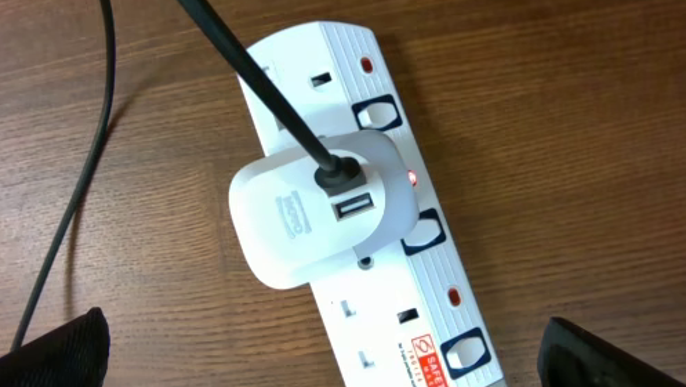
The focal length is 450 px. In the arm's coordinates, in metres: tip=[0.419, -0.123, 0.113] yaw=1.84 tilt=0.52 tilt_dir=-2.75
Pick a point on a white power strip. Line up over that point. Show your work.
White power strip: pixel (416, 355)
Spot straight below the gripper: (339, 275)
Offset right in the picture ≈ 0.032 m
Offset up in the picture ≈ -0.033 m
Picture right, in the arm's axes = (cos(yaw), sin(yaw)) = (cos(1.84), sin(1.84)) = (-0.266, 0.964)
Picture up, in the arm's axes = (-sin(yaw), cos(yaw)) = (-0.964, -0.266)
Move = offset right × picture right + offset up × picture up = 0.032 × (-0.266, 0.964) + (-0.033) × (-0.964, -0.266) = (0.023, 0.040) m
Target = tip + move = (0.419, -0.123) + (0.023, 0.040) = (0.442, -0.083) m
Distance to move = √(0.023² + 0.040²) = 0.046 m
Already lined up (within 0.02 m)? 0.046 ≥ 0.02, so no
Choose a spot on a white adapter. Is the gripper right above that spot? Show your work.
White adapter: pixel (308, 231)
Spot straight below the gripper: (339, 275)
Offset right in the picture ≈ -0.010 m
Offset up in the picture ≈ 0.019 m
Picture right, in the arm's axes = (cos(yaw), sin(yaw)) = (cos(1.84), sin(1.84)) = (-0.266, 0.964)
Picture up, in the arm's axes = (-sin(yaw), cos(yaw)) = (-0.964, -0.266)
Move = offset right × picture right + offset up × picture up = -0.010 × (-0.266, 0.964) + 0.019 × (-0.964, -0.266) = (-0.016, -0.015) m
Target = tip + move = (0.419, -0.123) + (-0.016, -0.015) = (0.403, -0.138) m
Distance to move = √((-0.016)² + (-0.015)²) = 0.022 m
Lined up (within 0.02 m)? 0.022 ≥ 0.02, so no
